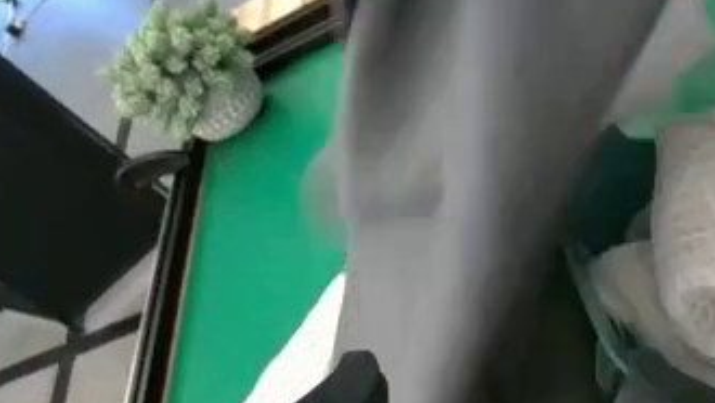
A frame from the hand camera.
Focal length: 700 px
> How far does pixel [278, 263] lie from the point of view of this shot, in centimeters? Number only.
63.7
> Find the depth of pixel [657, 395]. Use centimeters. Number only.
8.2
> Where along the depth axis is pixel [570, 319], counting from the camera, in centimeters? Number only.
36.4
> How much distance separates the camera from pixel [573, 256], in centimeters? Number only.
33.6
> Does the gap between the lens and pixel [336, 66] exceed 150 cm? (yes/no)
no
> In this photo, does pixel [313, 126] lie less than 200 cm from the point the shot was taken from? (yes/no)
yes
